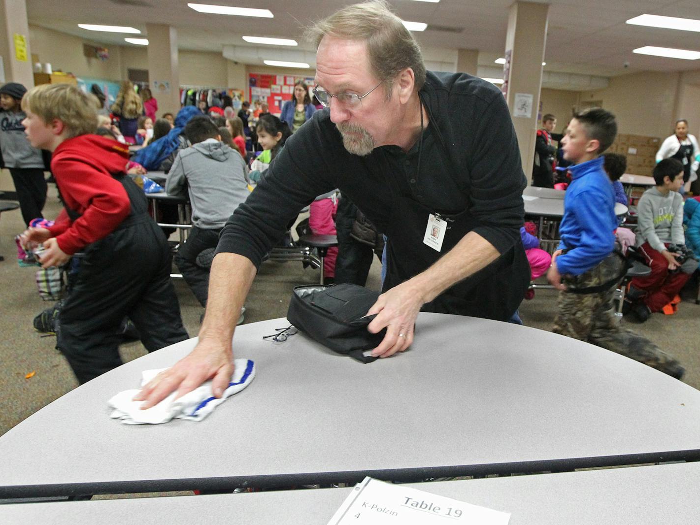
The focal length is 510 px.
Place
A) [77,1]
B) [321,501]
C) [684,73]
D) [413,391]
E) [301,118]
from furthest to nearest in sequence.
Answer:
[684,73] → [77,1] → [301,118] → [413,391] → [321,501]

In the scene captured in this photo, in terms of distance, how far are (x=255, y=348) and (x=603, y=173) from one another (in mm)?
1925

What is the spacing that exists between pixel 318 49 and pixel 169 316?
1.28 meters

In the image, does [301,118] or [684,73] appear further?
[684,73]

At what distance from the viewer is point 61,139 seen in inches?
79.1

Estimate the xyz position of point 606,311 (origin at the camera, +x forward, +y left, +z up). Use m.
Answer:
(2.37, -1.19, -0.23)

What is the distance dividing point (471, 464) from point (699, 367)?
2.88 meters

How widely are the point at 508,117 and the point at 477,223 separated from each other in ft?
0.90

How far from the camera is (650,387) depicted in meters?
1.00

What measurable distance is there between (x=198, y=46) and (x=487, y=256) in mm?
14578

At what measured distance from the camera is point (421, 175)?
1.29m

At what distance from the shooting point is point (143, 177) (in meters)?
3.97

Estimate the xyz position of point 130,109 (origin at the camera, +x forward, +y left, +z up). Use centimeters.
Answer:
(790, 339, 237)

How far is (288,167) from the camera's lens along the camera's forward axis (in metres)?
1.33

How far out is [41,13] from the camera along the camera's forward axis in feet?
32.2

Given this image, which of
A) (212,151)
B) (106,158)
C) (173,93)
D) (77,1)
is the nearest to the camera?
(106,158)

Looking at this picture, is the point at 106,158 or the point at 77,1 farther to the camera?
the point at 77,1

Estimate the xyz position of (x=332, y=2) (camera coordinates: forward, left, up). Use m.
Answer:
(7.55, 0.26, 3.84)

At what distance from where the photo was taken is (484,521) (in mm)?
644

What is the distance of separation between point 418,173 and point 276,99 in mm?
16419

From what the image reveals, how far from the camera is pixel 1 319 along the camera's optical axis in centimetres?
326

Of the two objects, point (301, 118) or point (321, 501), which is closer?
point (321, 501)

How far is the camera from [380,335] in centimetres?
112
